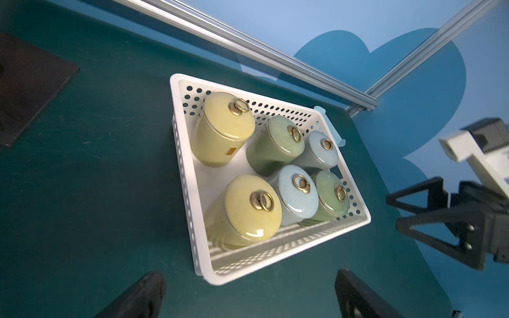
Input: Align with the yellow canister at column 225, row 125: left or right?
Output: Left.
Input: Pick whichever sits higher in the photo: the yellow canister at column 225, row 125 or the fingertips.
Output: The yellow canister at column 225, row 125.
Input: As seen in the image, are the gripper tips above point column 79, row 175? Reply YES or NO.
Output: NO.
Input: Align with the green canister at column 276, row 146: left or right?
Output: Right.
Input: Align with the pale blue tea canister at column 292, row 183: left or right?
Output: Right.
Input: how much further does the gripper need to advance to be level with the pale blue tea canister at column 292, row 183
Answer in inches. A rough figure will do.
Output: 6 inches.
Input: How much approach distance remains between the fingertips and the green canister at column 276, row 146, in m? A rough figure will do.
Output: 0.21 meters.
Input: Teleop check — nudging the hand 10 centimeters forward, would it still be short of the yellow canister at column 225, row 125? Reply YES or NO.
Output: YES.
